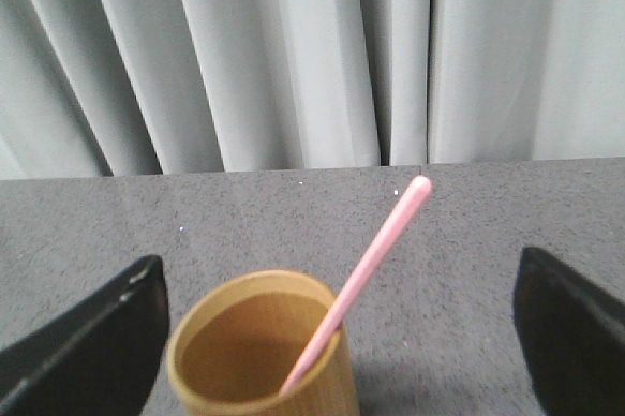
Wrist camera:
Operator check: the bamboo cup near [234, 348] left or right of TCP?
Confirmed: left.

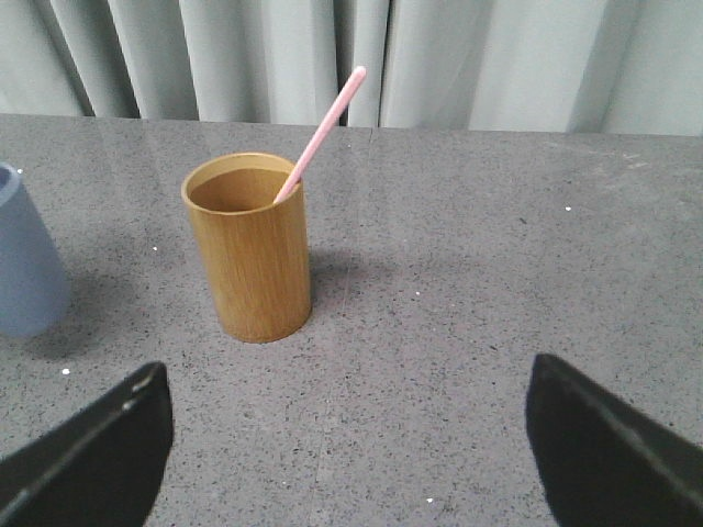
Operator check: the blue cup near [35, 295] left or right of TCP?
Confirmed: left.

